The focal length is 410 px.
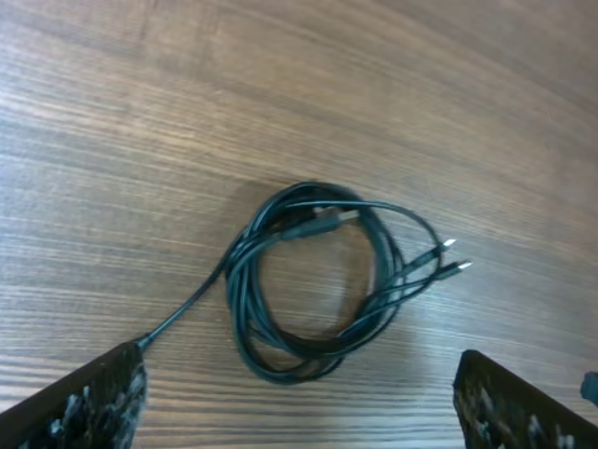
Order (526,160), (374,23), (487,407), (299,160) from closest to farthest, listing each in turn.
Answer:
(487,407) → (299,160) → (374,23) → (526,160)

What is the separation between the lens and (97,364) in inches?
3.12

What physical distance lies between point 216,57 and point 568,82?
1.131 ft

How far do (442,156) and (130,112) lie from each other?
0.758 ft

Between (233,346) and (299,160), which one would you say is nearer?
(233,346)

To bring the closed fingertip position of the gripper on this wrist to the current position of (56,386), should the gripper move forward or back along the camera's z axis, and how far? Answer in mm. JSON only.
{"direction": "back", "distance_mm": 24}

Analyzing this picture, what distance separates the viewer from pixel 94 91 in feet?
0.742

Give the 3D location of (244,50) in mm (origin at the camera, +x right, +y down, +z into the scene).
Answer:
(-35, -112, 261)

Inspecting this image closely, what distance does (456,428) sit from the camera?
1.064ft

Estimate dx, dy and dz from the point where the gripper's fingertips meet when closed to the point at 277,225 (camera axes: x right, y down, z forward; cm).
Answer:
(-1.4, -3.4, 15.5)

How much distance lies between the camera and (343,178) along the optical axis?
28.7cm

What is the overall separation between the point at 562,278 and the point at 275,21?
1.129 feet

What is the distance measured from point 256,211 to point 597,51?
40.3 centimetres

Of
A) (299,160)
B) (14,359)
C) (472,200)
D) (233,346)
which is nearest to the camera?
(14,359)

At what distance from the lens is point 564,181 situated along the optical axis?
1.254 ft

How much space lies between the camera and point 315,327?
10.87 inches

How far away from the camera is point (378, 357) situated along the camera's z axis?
29.5cm

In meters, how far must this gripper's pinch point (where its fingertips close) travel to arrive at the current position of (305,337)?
0.183

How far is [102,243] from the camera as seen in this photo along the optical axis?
226 millimetres

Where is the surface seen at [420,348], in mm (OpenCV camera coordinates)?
(94, 96, 311)

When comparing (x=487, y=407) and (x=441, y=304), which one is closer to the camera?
(x=487, y=407)

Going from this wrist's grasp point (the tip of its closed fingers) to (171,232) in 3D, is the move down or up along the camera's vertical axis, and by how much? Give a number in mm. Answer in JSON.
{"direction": "up", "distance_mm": 29}

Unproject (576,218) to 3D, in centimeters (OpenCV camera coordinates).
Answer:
(27.2, -0.6, 38.8)

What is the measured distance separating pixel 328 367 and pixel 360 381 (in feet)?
0.099

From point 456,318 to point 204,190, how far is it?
0.223 meters

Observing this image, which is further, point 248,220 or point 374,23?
point 374,23

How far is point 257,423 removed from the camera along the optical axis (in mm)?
259
